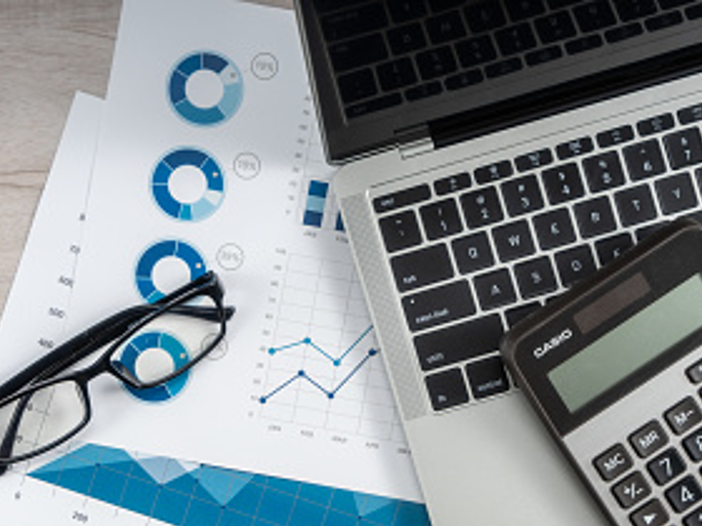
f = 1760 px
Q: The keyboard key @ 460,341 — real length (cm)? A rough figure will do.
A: 4
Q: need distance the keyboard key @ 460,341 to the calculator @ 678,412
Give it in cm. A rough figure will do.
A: 10
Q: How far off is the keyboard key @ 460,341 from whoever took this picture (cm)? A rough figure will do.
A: 75
